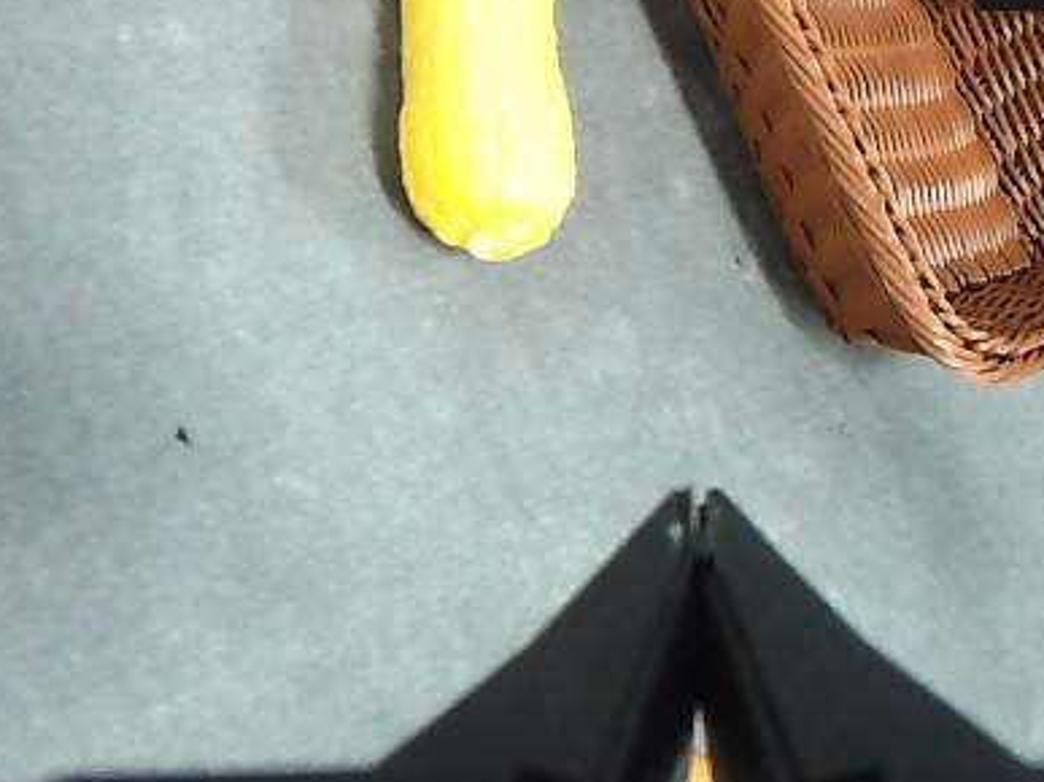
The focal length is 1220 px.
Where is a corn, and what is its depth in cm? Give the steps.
Pixel: (484, 47)
Edges: (400, 52), (559, 52)
Size in pixels = 559 - 400 = 159 px
Physical size ≈ 4.3 cm
Depth = focal length × physical size / size in pixels = 1220 × 4.3 / 159 = 33.0 cm
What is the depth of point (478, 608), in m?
0.303
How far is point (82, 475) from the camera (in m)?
0.259
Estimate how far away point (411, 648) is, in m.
0.288
